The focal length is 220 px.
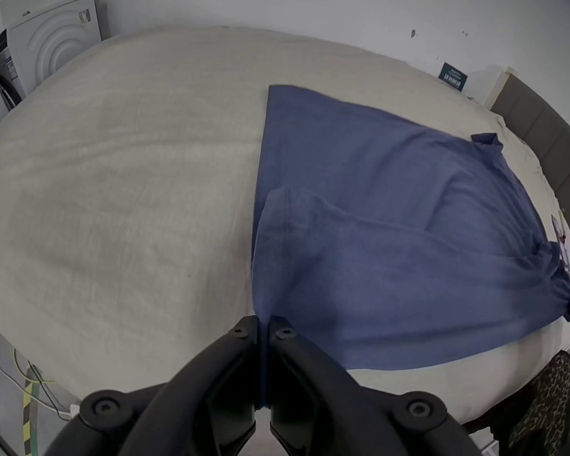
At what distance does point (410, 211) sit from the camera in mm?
213

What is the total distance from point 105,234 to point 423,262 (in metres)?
0.287

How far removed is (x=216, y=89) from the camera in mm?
285

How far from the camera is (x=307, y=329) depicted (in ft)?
0.475

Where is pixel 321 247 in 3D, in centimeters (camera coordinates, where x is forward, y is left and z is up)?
(17.3, -2.9, -1.6)

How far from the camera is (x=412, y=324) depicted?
0.156 metres

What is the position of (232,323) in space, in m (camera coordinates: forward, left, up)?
(0.135, 0.034, -0.063)

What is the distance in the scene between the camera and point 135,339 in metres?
0.114

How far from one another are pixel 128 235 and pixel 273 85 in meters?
0.306

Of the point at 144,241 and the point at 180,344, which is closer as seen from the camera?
the point at 180,344

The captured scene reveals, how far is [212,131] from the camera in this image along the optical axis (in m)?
0.229

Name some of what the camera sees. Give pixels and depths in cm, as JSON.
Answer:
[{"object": "shirt", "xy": [395, 229], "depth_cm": 19.4}]

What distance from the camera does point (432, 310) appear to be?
0.539 ft

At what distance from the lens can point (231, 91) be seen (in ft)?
0.934

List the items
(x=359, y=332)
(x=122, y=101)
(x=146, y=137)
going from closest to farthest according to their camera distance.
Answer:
(x=359, y=332), (x=146, y=137), (x=122, y=101)

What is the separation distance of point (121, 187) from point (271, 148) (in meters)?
0.161

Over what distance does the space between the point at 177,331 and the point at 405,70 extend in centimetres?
101.7

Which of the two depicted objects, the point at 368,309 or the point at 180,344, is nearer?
the point at 180,344
